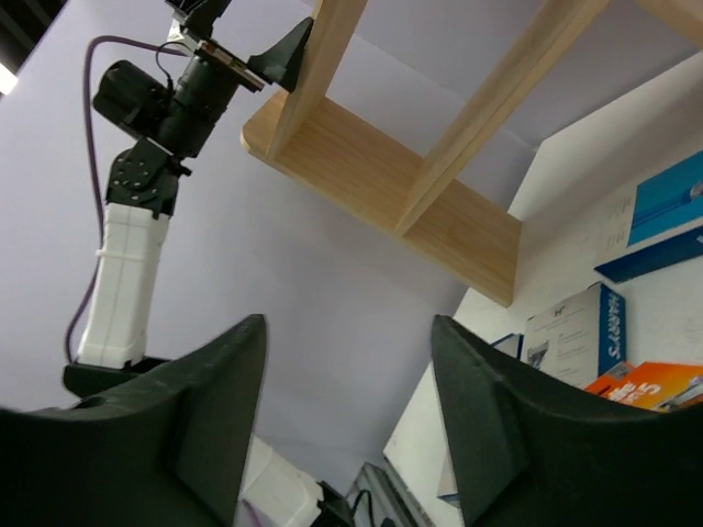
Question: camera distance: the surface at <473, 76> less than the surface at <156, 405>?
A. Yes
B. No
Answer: B

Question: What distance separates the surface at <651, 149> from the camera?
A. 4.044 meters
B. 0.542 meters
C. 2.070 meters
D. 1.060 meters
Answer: B

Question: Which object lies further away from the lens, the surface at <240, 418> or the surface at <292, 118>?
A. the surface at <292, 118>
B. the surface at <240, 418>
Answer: A

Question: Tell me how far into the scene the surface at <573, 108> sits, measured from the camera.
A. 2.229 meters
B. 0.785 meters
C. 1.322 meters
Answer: B

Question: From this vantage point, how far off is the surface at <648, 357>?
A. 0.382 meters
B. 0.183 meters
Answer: A

